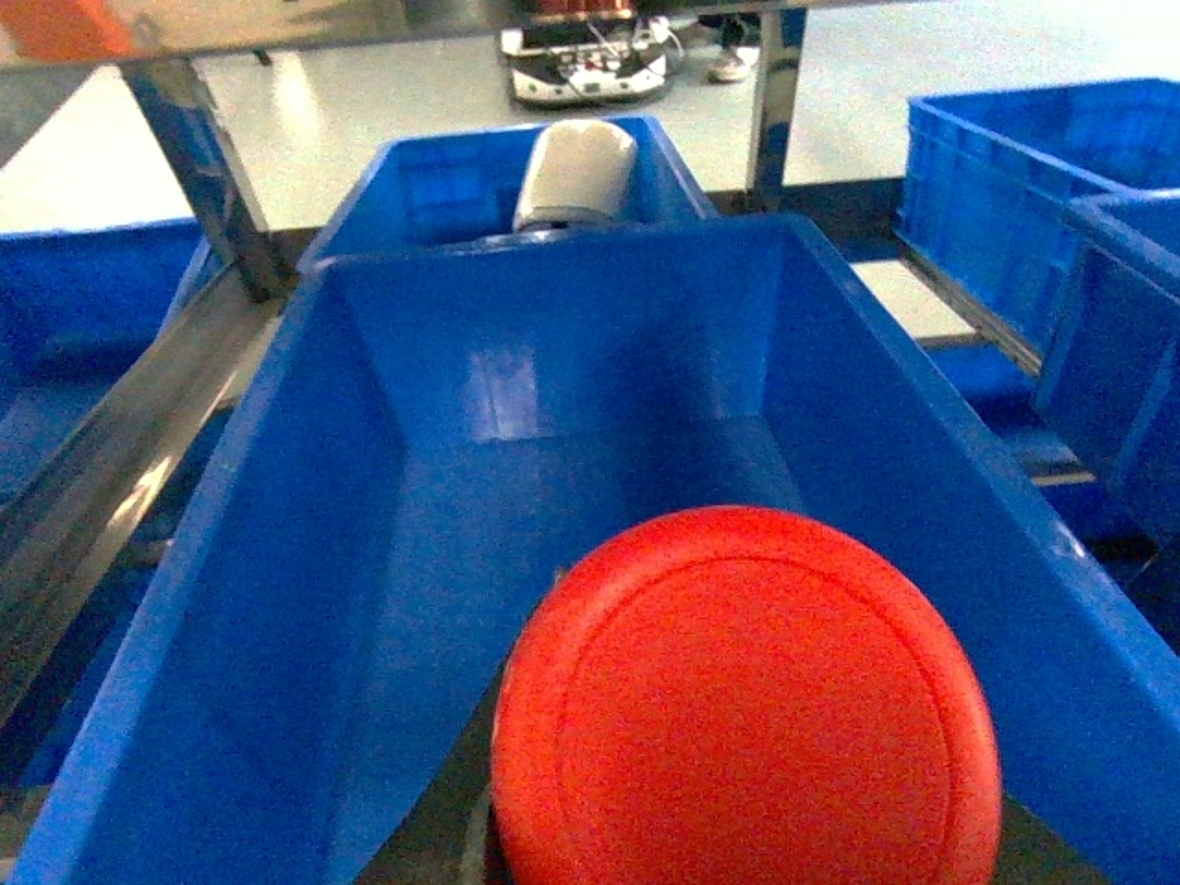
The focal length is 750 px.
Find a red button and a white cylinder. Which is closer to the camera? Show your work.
Red button: at (747, 708), depth ≈ 6.2 cm
White cylinder: at (576, 170), depth ≈ 83.7 cm
Compare the depths: 6.2 < 83.7
Closer to the camera: red button
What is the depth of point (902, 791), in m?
0.060
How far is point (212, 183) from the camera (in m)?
0.879
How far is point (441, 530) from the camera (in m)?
0.557
